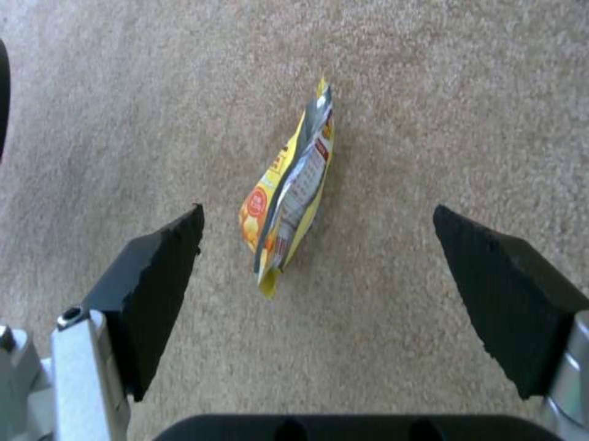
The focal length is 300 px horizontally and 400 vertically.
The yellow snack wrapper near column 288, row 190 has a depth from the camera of 17.7 cm.
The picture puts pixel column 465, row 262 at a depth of 10.2 cm.
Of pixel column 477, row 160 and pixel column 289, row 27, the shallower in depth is pixel column 477, row 160.
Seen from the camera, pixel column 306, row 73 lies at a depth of 24.2 cm.
